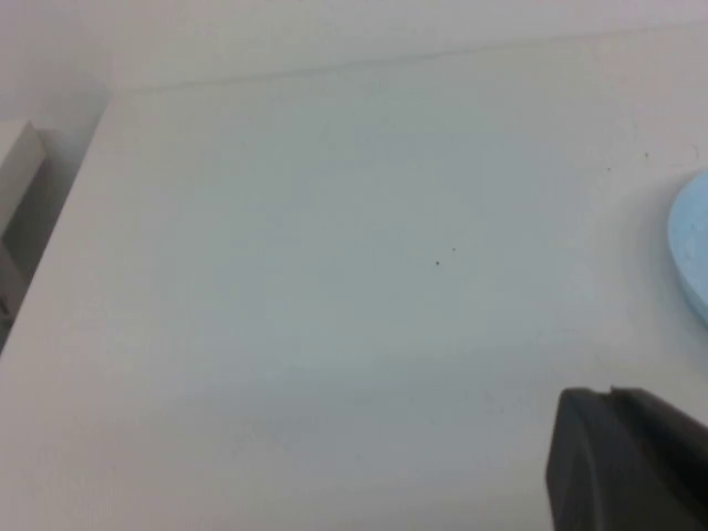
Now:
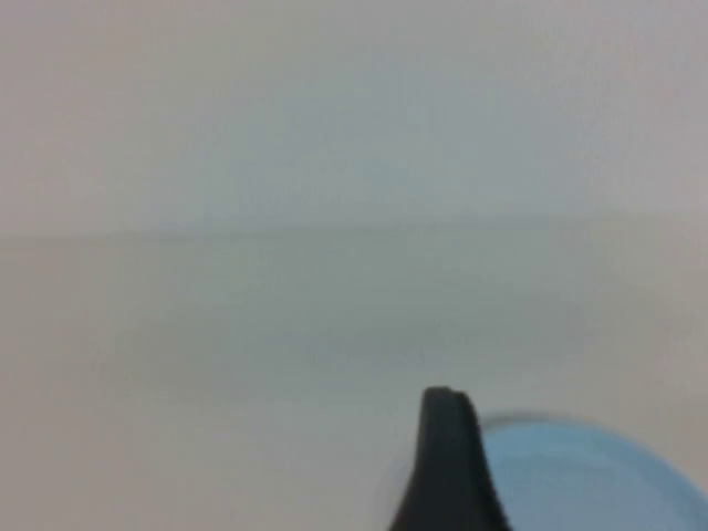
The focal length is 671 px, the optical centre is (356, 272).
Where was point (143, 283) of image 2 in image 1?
[325, 88]
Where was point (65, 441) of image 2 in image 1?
[267, 184]
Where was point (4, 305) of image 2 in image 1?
[205, 111]
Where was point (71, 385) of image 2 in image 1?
[268, 151]
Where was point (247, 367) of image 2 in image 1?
[431, 127]
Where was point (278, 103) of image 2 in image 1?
out of view
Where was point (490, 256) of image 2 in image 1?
[682, 31]
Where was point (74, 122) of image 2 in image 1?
out of view
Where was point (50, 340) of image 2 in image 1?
[247, 127]
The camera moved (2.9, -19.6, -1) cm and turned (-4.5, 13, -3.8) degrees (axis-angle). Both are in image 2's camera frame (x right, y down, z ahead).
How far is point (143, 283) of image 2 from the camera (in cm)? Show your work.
Same point in image 1: (325, 88)
Lens distortion: small
With the camera's turn undone = (325, 88) rotated by (4.5, -13, 3.8) degrees = (180, 15)
Disparity in y = 15 - 283 = -268 px
Pixels from centre = 15 - 272 = -257 px
Depth = (focal length · move down - pixels from centre · move ahead) / disparity = (671 · (-19.6) - (-257) · (-1)) / (-268) = (-13151.6 - 257) / (-268) = -13408.6 / (-268) = 50.0 cm
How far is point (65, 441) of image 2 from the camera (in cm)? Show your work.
Same point in image 1: (267, 184)
Lens distortion: small
With the camera's turn undone = (267, 184) rotated by (4.5, -13, 3.8) degrees = (110, 111)
Disparity in y = 111 - 441 = -330 px
Pixels from centre = 111 - 272 = -161 px
Depth = (focal length · move down - pixels from centre · move ahead) / disparity = (671 · (-19.6) - (-161) · (-1)) / (-330) = (-13151.6 - 161) / (-330) = -13312.6 / (-330) = 40.3 cm
